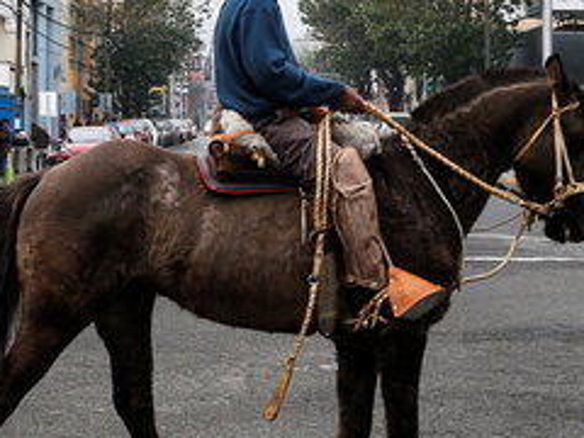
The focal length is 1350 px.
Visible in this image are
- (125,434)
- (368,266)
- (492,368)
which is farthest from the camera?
(492,368)

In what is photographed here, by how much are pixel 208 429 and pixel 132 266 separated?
221cm

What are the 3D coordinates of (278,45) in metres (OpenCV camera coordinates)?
(-0.05, -0.69, 5.32)

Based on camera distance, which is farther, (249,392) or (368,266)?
(249,392)

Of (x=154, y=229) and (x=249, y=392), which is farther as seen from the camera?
(x=249, y=392)

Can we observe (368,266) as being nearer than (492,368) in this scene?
Yes

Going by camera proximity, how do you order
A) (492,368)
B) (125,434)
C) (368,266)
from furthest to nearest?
1. (492,368)
2. (125,434)
3. (368,266)

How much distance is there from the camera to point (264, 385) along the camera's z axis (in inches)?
329

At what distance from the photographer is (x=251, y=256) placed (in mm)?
5132

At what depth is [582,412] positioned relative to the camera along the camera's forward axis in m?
7.57

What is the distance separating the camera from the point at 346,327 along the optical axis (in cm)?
506

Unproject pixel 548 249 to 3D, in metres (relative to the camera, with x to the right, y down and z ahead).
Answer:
(3.47, 0.40, 18.47)

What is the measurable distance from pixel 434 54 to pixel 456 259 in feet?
162

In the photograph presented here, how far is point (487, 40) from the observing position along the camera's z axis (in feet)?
162

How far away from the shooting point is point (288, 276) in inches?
202

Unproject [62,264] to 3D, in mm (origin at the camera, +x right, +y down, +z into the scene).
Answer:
(-863, 167, 5073)

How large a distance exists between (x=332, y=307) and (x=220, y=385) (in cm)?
342

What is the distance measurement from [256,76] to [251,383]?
3594mm

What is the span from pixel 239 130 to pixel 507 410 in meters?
3.11

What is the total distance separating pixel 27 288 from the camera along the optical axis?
5.08 metres

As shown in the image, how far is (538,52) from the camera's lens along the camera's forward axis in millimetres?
61615

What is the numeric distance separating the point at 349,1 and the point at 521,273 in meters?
59.9

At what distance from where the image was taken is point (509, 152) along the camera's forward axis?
5.50 metres
